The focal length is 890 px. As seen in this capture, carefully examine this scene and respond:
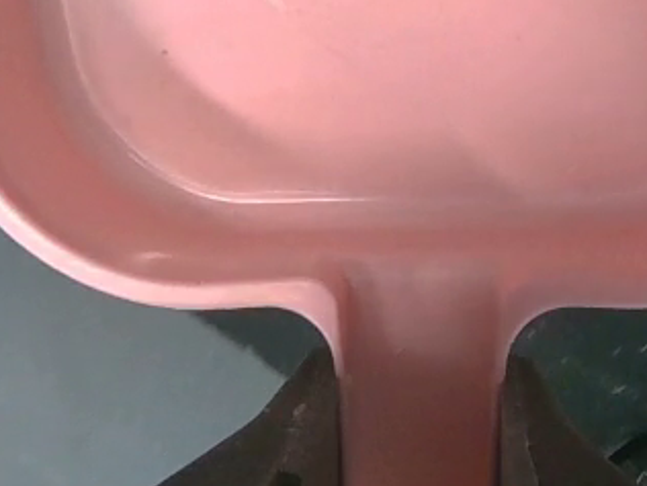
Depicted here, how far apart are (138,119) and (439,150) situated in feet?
0.18

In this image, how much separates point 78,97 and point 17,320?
0.17 metres

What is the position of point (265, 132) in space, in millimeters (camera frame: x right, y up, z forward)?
(-10, 20, 163)

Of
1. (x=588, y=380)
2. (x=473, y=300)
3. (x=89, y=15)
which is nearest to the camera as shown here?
(x=473, y=300)

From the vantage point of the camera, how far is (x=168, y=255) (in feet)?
0.49

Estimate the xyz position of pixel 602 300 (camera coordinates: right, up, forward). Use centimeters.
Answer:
(4.3, -0.9, 13.2)

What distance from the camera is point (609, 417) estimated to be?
276mm

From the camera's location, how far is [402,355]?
5.38 inches

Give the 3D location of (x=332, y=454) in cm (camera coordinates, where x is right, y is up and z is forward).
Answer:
(0.1, -2.6, 10.9)

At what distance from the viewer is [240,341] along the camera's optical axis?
0.30 metres

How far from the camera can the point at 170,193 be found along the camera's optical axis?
0.540ft

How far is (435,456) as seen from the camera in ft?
0.45

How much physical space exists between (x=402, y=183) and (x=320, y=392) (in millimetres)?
55

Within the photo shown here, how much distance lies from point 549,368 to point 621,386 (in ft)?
0.08

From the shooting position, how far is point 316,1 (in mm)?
156

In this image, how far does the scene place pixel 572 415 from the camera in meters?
0.28

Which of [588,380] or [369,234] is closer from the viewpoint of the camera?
[369,234]

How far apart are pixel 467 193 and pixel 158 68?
0.193 ft

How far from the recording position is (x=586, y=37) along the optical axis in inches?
5.96

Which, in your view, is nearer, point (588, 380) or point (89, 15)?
point (89, 15)

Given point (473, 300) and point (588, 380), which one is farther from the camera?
point (588, 380)

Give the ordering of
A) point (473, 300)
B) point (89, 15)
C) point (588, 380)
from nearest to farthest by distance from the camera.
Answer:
point (473, 300) → point (89, 15) → point (588, 380)
